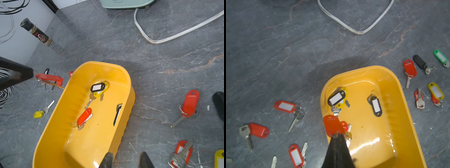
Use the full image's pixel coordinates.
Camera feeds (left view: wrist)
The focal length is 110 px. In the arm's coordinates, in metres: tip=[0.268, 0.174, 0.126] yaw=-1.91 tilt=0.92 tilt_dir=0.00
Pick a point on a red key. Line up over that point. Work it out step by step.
Red key: at (84, 116)
Going straight down, the gripper lands at: (152, 147)
Offset right in the picture ≈ -0.169 m
Offset up in the picture ≈ 0.065 m
Picture right, in the arm's axes = (cos(yaw), sin(yaw)) = (cos(-1.91), sin(-1.91)) = (-0.333, -0.943)
Picture up, in the arm's axes = (-sin(yaw), cos(yaw)) = (0.943, -0.333)
Move = offset right * picture right + offset up * picture up = -0.169 * (-0.333, -0.943) + 0.065 * (0.943, -0.333) = (0.118, 0.138) m
New position = tip + move = (0.268, 0.174) + (0.118, 0.138) = (0.386, 0.312) m
Length of the move = sqrt(0.118^2 + 0.138^2) = 0.182 m
Lined up before the move (within 0.02 m)? 0.182 >= 0.02, so no
